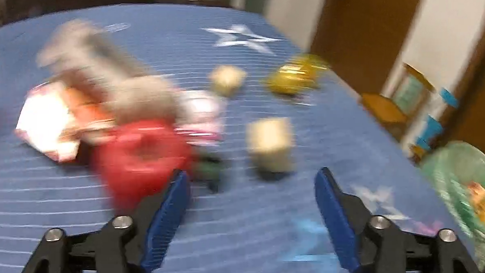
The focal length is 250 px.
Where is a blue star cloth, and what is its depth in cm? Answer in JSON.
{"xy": [234, 270], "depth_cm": 18.7}
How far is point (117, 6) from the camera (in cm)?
63.7
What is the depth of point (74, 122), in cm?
21.0
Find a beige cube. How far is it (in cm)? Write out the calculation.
Location: (269, 141)
Endpoints: (269, 118), (272, 172)
Apparent size = sqrt((272 - 269)^2 + (172 - 118)^2) = 54 px
Real size ≈ 5.9 cm
Distance from the camera = focal length * real size / apparent size = 250 * 5.9 / 54 = 27.3 cm
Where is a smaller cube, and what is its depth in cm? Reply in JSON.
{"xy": [227, 78], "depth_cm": 36.9}
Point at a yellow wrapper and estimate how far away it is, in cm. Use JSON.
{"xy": [294, 74], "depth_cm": 42.0}
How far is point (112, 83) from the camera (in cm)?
22.8
